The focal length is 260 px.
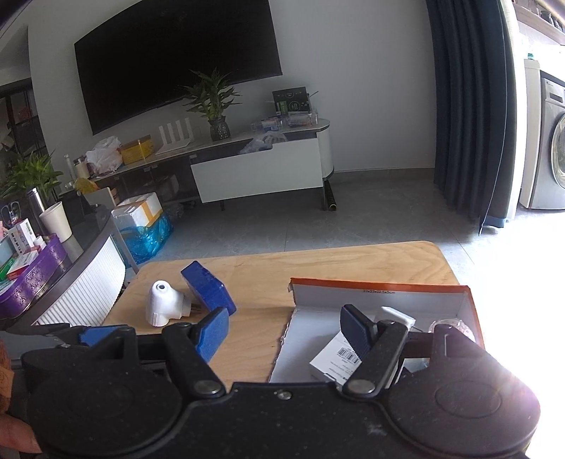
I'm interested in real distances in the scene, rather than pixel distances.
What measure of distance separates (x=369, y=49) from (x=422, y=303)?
1.43 meters

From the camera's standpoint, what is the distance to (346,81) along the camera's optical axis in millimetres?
1210

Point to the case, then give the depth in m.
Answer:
[208,291], 0.318 m

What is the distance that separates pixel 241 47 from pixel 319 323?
1419 millimetres

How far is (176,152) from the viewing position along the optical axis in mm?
1274

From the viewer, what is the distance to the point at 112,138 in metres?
1.29

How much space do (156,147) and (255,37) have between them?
916mm

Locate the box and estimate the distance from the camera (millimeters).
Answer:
(381, 290), 292 millimeters

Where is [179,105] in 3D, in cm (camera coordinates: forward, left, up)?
(131.6, 62.2, 84.8)

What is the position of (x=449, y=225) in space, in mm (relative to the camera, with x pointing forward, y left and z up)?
(1062, -774, 106)

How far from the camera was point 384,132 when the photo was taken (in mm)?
1368

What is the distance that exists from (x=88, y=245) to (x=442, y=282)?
2.399ft

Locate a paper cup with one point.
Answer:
[57,221]

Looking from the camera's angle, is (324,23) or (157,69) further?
(157,69)

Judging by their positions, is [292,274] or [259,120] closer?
[292,274]

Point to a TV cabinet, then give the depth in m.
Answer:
(258, 173), 1.137 m

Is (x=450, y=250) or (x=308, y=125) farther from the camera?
(x=308, y=125)

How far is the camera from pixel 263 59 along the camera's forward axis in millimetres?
1139

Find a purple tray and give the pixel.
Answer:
(32, 272)

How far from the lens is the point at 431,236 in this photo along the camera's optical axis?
1.03 metres

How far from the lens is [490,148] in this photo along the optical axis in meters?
0.77

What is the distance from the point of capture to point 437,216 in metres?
1.14
